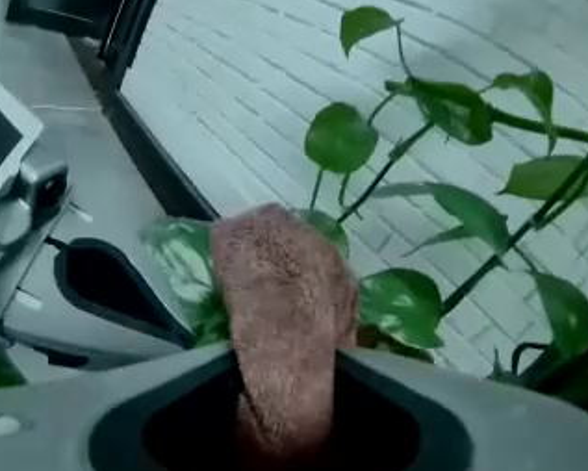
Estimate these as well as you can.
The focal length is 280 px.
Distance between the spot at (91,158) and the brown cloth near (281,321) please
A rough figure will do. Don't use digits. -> one hundred thirteen centimetres
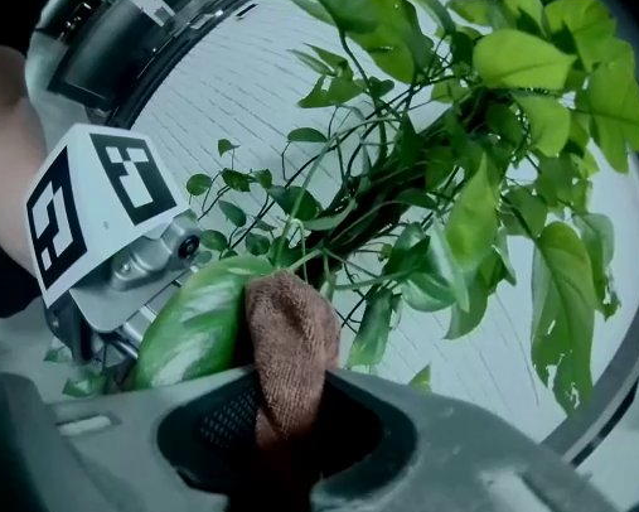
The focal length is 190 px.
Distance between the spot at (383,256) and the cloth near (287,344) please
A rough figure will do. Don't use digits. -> forty-five centimetres
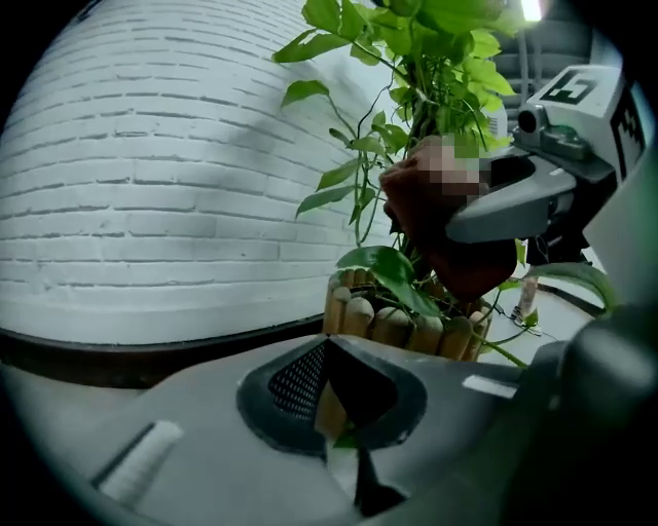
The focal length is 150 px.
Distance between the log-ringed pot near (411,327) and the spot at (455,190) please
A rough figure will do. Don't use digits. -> eighteen centimetres
